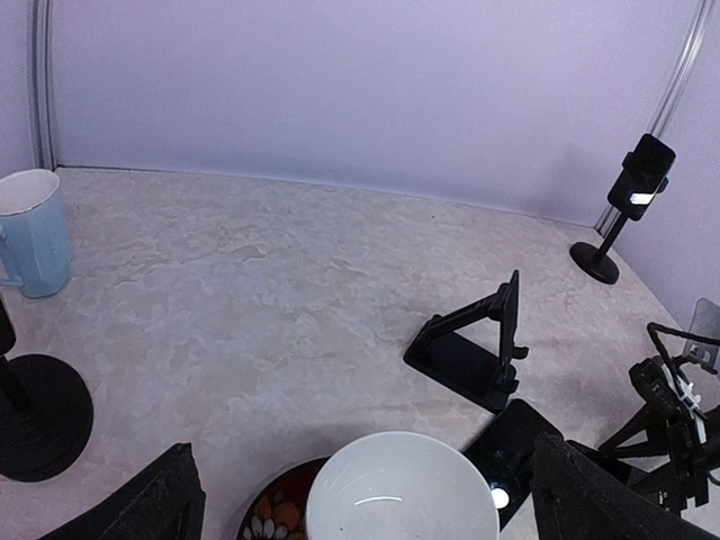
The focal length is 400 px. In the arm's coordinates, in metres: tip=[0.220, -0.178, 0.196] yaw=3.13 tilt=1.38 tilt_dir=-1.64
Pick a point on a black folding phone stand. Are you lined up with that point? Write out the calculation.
Black folding phone stand: at (46, 404)
Where the gripper would land if lowered straight down: below the image
Gap right in the image ~ -0.204 m
Gap up in the image ~ 0.076 m
Image right, in the arm's axes = (cos(yaw), sin(yaw)) = (cos(3.13), sin(3.13)) = (-1.000, 0.012)
Image up, in the arm's axes = (-sin(yaw), cos(yaw)) = (-0.012, -1.000)
Move = gap right * image right + gap up * image up = -0.204 * (-1.000, 0.012) + 0.076 * (-0.012, -1.000) = (0.203, -0.078) m
New position = tip + move = (0.220, -0.178) + (0.203, -0.078) = (0.423, -0.256) m
Length of the move = sqrt(0.203**2 + (-0.078)**2) = 0.217 m
Lined up (within 0.02 m)? 0.217 >= 0.02, so no
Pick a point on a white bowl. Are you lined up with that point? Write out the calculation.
White bowl: at (396, 484)
Where the gripper would land if lowered straight down: below the image
Gap right in the image ~ 0.065 m
Gap up in the image ~ 0.059 m
Image right, in the arm's axes = (cos(yaw), sin(yaw)) = (cos(3.13), sin(3.13)) = (-1.000, 0.012)
Image up, in the arm's axes = (-sin(yaw), cos(yaw)) = (-0.012, -1.000)
Move = gap right * image right + gap up * image up = 0.065 * (-1.000, 0.012) + 0.059 * (-0.012, -1.000) = (-0.066, -0.058) m
New position = tip + move = (0.220, -0.178) + (-0.066, -0.058) = (0.154, -0.236) m
Length of the move = sqrt((-0.066)**2 + (-0.058)**2) = 0.088 m
Lined up (within 0.02 m)? 0.088 >= 0.02, so no
